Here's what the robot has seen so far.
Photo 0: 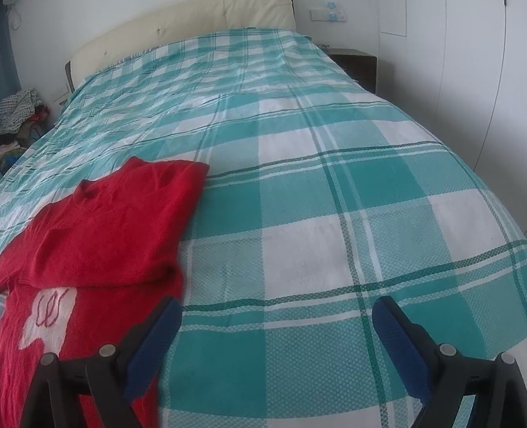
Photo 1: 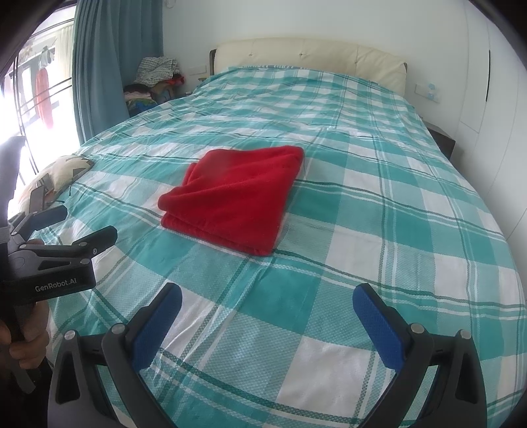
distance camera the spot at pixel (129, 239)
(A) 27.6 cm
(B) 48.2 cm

(A) 27.6 cm

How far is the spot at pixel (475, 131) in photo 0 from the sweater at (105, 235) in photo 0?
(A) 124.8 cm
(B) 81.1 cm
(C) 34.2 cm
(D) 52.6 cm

(A) 124.8 cm

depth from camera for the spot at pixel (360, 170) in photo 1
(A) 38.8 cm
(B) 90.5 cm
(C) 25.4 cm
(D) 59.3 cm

(A) 38.8 cm

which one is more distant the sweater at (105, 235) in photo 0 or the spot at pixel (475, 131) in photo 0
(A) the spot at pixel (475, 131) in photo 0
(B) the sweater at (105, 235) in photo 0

(A) the spot at pixel (475, 131) in photo 0

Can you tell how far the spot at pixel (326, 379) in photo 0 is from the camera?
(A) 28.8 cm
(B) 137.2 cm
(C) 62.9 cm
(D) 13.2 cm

(D) 13.2 cm

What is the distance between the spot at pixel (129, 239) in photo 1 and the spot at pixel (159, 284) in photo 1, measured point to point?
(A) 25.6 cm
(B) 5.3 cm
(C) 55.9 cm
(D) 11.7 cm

(D) 11.7 cm

